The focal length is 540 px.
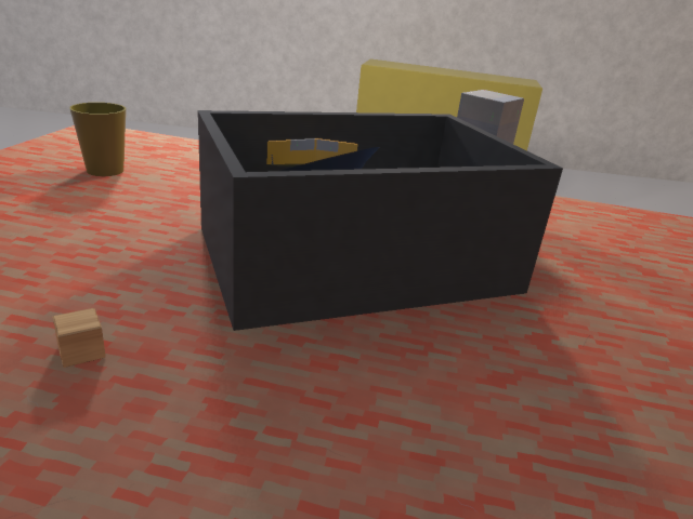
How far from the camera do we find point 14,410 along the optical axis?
44.6 cm

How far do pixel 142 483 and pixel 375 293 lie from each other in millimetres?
312

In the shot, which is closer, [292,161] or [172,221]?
[292,161]

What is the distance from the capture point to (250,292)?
0.557 metres

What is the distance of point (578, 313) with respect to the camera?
2.211 feet

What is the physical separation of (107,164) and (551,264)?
2.418 feet

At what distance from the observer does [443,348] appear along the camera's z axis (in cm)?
57.9

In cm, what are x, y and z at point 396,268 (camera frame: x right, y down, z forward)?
(5.7, 1.0, 61.0)

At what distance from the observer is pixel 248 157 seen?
745 mm

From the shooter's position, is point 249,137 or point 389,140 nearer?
point 249,137

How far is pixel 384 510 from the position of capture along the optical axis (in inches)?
15.53

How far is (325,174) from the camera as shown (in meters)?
0.526

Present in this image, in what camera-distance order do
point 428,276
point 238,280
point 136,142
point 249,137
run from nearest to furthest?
1. point 238,280
2. point 428,276
3. point 249,137
4. point 136,142

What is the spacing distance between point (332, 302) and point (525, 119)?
2206mm

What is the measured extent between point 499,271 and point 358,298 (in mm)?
187

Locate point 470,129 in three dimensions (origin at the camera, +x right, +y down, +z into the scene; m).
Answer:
(0.176, -0.185, 0.770)

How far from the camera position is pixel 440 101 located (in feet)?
8.389

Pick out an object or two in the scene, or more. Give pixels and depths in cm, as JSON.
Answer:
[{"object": "box", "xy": [304, 150], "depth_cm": 62.2}, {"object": "block", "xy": [79, 336], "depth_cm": 49.0}, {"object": "cup", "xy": [101, 136], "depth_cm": 89.2}]
